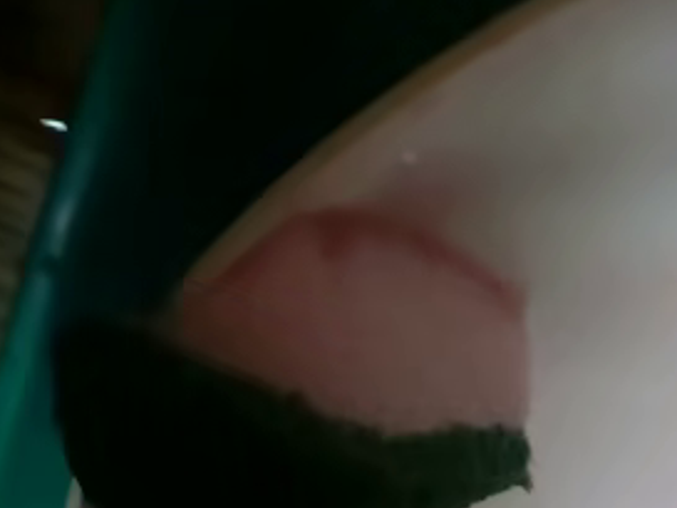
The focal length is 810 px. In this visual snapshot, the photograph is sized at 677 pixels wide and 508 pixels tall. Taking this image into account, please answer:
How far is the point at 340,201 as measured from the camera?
0.287ft

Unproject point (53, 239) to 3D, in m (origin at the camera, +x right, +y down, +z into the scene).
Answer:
(-0.033, -0.002, 0.091)

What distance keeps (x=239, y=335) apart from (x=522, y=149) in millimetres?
36

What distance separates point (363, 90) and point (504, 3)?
1.5 cm

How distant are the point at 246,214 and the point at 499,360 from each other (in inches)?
1.31

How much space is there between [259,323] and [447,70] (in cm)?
3.4

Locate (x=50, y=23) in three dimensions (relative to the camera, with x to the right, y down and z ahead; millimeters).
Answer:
(-29, -23, 78)

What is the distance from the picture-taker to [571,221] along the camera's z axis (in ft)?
0.291

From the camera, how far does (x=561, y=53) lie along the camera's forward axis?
79 millimetres

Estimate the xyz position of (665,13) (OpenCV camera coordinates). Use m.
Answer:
(0.028, -0.021, 0.077)

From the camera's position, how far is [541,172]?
86mm

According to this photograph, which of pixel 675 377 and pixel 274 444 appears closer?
pixel 274 444

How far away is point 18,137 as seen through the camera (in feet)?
0.277

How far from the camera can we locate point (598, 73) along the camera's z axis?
0.080 metres

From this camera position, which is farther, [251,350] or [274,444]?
[251,350]

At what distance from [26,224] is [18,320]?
1.4 centimetres

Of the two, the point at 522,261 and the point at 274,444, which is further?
the point at 522,261

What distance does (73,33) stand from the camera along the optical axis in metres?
0.078

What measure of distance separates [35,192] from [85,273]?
0.038ft

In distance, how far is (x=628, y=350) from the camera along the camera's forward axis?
97mm

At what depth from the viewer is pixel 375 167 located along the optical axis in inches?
3.38
